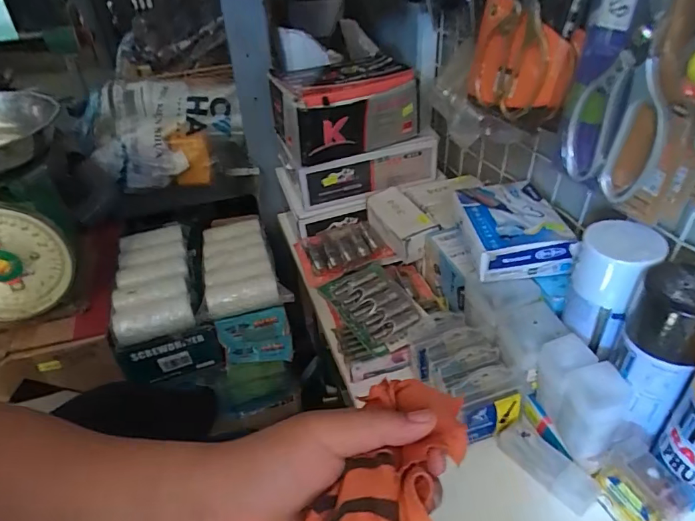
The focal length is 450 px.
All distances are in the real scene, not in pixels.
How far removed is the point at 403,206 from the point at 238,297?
0.27 metres

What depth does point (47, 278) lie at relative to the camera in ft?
1.80

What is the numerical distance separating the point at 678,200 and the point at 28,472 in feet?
1.65

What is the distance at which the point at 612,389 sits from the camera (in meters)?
0.38

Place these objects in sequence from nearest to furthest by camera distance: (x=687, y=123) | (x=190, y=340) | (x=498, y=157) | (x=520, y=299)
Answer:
1. (x=687, y=123)
2. (x=520, y=299)
3. (x=190, y=340)
4. (x=498, y=157)

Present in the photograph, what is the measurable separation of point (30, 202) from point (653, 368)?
647mm

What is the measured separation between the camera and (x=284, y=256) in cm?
88.6

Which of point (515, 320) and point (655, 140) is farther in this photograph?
point (515, 320)

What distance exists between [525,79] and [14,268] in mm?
606

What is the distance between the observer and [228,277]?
0.60m

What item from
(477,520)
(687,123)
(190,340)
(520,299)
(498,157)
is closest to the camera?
(687,123)

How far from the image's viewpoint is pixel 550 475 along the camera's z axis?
1.396ft

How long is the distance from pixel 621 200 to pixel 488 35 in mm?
232

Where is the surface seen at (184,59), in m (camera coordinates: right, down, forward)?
(-0.356, -0.439, 0.988)

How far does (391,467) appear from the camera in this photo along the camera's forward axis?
0.24 metres

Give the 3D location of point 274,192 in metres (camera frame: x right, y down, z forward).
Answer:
(-0.132, -0.122, 0.818)

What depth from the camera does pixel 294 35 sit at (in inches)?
28.10

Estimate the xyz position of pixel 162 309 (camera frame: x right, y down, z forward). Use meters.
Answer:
(-0.225, 0.060, 0.553)

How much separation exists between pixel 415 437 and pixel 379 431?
2.0 centimetres

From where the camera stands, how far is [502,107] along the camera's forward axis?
488 mm

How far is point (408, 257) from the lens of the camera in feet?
2.06

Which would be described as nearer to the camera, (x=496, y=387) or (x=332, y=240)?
(x=496, y=387)

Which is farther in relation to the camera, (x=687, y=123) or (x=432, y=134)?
(x=432, y=134)
